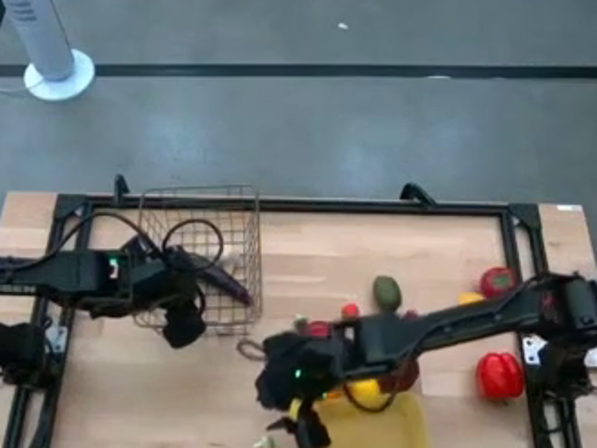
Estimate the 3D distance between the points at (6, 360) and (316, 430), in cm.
49.4
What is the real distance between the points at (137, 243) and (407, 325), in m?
0.437
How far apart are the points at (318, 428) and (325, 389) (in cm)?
6.4
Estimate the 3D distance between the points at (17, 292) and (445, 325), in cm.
53.5
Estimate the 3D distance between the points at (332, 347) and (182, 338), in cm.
26.1
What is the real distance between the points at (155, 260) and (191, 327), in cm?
12.8
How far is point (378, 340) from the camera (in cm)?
73.3
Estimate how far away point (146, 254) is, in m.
0.896
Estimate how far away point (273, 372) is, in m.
0.808
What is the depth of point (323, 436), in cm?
82.7
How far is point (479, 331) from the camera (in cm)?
68.8
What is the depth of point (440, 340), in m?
0.706
